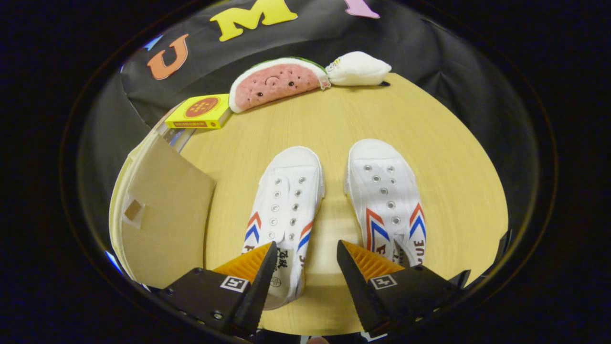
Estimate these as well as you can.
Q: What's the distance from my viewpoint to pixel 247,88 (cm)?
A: 32.6 cm, roughly.
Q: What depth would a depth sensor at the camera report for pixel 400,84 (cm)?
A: It's roughly 35.9 cm from the lens.
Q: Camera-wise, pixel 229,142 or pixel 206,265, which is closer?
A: That would be pixel 206,265.
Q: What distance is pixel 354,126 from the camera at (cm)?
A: Close to 26.4 cm.
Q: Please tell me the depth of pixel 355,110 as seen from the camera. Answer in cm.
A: Roughly 29.6 cm from the viewpoint.
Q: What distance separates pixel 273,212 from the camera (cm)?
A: I'd estimate 16.4 cm.
